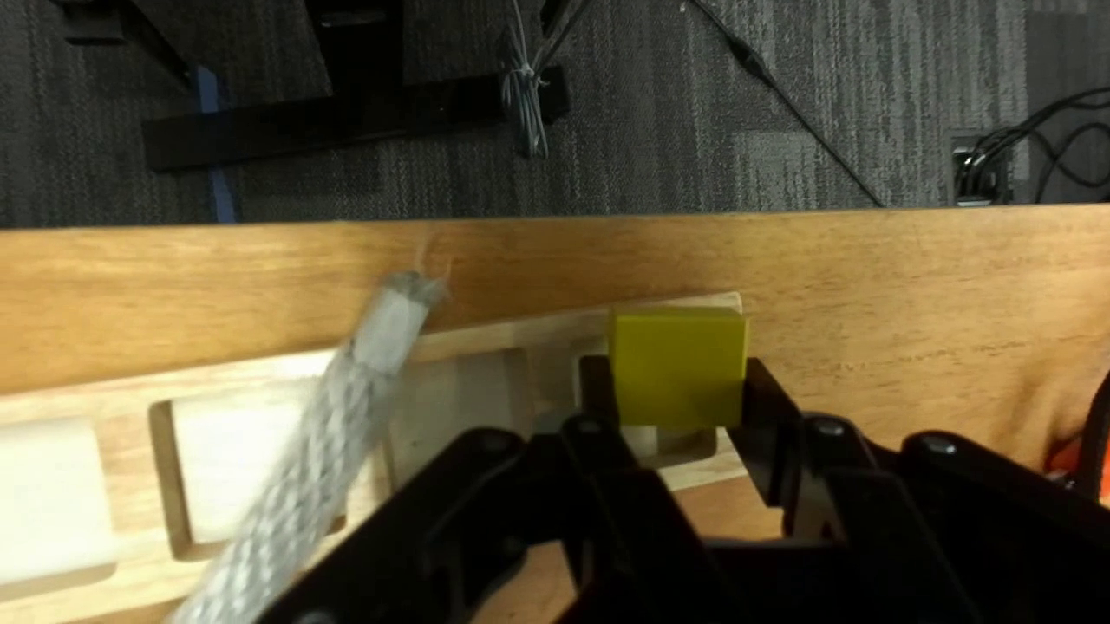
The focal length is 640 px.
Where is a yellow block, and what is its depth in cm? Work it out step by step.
Position in the image: (676, 345)
Edges: (611, 367), (745, 367)
Apparent size = 745 - 611 = 134 px
True size ≈ 3.2 cm
Distance from the camera = focal length · true size / apparent size = 640 · 3.2 / 134 = 15.3 cm
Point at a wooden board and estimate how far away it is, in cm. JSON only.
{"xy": [191, 425], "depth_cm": 15.5}
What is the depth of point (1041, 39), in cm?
132.0
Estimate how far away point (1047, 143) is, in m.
1.332
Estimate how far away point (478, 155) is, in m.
1.059
